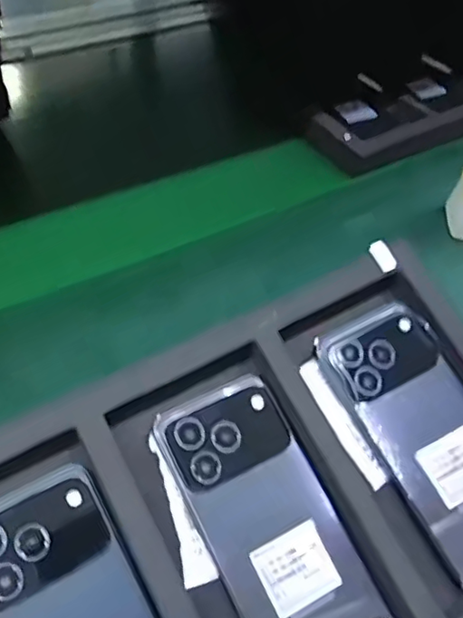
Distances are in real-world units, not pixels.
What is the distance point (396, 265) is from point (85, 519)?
24.8cm

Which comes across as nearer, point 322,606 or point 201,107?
point 322,606

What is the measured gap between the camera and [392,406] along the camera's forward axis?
35.9 centimetres

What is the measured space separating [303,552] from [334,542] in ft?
0.06

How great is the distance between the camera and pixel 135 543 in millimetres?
283

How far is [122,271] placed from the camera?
1.591ft

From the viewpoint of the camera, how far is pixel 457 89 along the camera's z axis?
77.6 cm

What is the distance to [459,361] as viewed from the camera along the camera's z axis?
14.73 inches

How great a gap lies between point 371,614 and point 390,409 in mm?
115

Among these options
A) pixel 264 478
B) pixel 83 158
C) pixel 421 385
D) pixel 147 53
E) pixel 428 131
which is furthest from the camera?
pixel 83 158

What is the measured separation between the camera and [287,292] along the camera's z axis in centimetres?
50.6

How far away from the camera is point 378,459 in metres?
0.35

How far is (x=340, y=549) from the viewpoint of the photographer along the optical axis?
318mm

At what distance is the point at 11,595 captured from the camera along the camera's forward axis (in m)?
0.26

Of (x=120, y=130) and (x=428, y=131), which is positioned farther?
(x=120, y=130)

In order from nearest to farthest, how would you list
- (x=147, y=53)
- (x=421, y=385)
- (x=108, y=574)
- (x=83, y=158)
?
(x=108, y=574), (x=421, y=385), (x=147, y=53), (x=83, y=158)

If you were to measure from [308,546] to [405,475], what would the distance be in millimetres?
76

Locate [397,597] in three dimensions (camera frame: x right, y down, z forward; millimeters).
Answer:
(86, 152, 306)

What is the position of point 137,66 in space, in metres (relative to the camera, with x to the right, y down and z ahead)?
(-0.219, -0.552, 1.317)

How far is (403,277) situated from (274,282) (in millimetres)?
138

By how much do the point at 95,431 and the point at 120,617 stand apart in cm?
9.1

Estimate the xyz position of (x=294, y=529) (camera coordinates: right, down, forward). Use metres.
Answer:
(0.034, 0.121, 0.315)

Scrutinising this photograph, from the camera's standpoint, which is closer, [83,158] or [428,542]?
[428,542]
